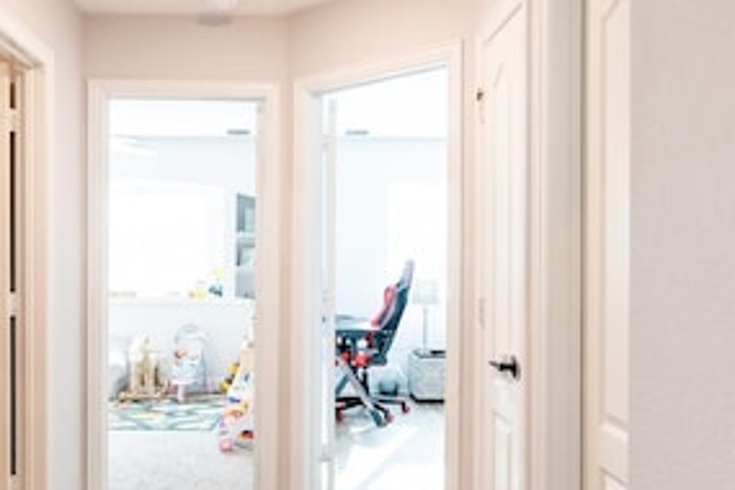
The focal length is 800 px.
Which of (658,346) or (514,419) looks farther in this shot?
(514,419)

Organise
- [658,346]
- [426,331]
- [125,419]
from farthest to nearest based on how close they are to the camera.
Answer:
[426,331] → [125,419] → [658,346]

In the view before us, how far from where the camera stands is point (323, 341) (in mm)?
3871

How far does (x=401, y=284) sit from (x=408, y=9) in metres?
3.35

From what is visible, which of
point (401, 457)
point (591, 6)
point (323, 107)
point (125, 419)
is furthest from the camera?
point (125, 419)

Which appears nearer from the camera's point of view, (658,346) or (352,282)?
(658,346)

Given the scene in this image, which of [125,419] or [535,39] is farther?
[125,419]

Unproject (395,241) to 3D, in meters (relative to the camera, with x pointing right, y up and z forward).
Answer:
(0.26, 0.03, 7.96)

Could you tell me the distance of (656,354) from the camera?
1208mm

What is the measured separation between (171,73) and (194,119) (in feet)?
10.9

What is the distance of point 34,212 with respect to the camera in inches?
127

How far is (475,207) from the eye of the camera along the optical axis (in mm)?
3079

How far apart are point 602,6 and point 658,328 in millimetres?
1187

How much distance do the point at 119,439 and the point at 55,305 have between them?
8.01 ft

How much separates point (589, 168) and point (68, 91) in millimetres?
2418

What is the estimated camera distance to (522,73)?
2.46m

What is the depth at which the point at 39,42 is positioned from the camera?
3154mm

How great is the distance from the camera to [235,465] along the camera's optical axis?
483 centimetres

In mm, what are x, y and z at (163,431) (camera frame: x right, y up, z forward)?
(-1515, -1386, 5722)

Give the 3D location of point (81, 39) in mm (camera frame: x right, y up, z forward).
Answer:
(-1375, 975, 3755)

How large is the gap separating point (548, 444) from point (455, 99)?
1.46 m

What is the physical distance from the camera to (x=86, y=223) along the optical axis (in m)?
3.74

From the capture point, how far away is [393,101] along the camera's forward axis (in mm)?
6508
